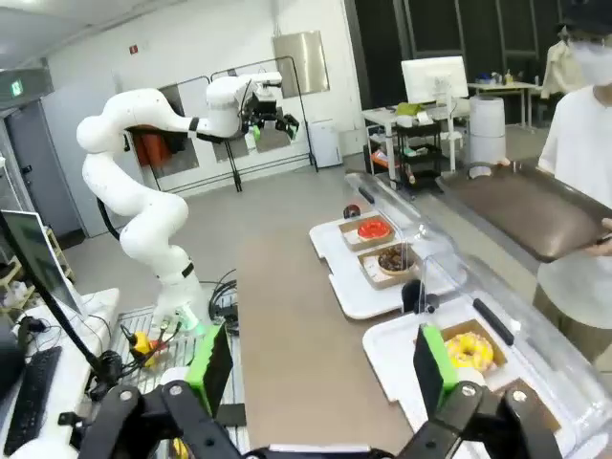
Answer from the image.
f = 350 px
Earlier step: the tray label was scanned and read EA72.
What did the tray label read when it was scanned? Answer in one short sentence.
The tray label read EA72.
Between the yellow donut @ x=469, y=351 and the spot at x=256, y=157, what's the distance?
About 4.09 m
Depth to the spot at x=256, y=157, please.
About 4.36 m
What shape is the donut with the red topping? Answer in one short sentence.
It is round.
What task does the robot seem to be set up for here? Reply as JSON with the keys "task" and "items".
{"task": "handling food in small boxes", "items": "donuts"}
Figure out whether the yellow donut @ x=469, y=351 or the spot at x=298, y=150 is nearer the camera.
The yellow donut @ x=469, y=351
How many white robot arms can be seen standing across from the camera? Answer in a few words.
One white arm
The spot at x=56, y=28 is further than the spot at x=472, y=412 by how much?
About 2.42 m
